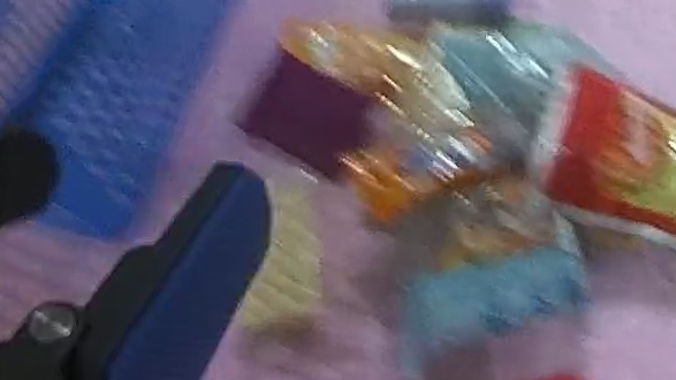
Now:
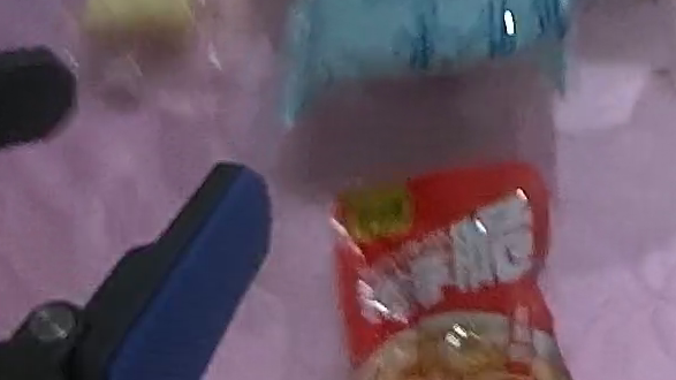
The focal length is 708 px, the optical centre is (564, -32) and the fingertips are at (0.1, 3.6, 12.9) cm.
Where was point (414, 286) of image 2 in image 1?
out of view
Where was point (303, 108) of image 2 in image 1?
[422, 368]
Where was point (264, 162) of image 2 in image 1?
out of view
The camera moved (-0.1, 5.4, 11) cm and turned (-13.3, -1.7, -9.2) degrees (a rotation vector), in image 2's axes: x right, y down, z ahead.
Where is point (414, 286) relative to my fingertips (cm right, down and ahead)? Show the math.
Match in image 1: out of view, so can't triangulate
Depth: about 17.2 cm
Right of the camera: about -4.0 cm
Down from the camera: about 8.5 cm
Offset = (right, down, depth) - fingertips = (-4.0, 8.5, 17.2) - (0.1, 3.6, 12.9) = (-4.1, 4.9, 4.3) cm
Between the fingers? no
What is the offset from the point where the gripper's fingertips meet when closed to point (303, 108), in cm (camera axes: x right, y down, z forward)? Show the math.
Match in image 1: (422, 368)
Lens distortion: too large to triangulate
Depth: about 18.7 cm
Right of the camera: about -7.3 cm
Down from the camera: about 3.9 cm
Offset = (right, down, depth) - fingertips = (-7.3, 3.9, 18.7) - (0.1, 3.6, 12.9) = (-7.4, 0.3, 5.8) cm
Between the fingers? no
